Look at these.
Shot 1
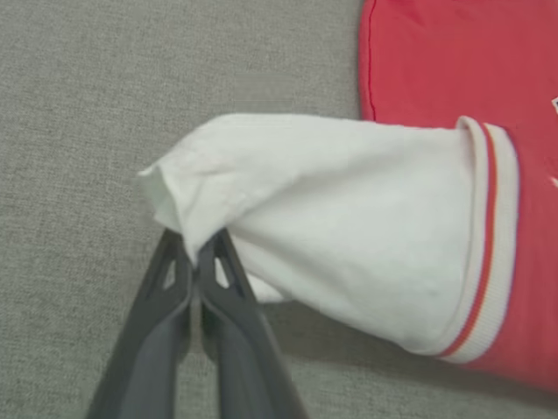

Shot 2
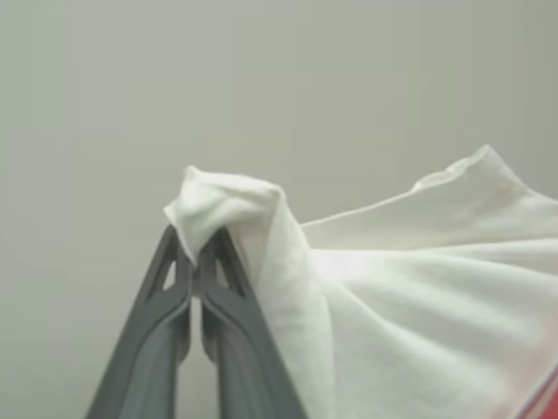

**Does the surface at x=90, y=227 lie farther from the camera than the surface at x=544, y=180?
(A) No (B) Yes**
A

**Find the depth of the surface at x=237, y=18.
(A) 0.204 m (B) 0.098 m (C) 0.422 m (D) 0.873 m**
C

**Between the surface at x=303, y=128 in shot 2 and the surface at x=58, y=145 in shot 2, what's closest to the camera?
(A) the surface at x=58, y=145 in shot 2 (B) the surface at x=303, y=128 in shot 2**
A

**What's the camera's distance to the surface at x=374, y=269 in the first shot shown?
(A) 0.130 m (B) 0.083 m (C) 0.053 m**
A

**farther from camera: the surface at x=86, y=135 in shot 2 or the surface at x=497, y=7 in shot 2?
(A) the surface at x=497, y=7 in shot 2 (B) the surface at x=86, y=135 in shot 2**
A

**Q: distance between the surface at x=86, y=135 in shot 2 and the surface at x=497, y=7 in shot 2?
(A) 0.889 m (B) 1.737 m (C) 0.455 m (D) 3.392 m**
C

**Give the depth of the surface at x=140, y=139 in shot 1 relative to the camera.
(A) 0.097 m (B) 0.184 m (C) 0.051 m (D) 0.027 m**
B

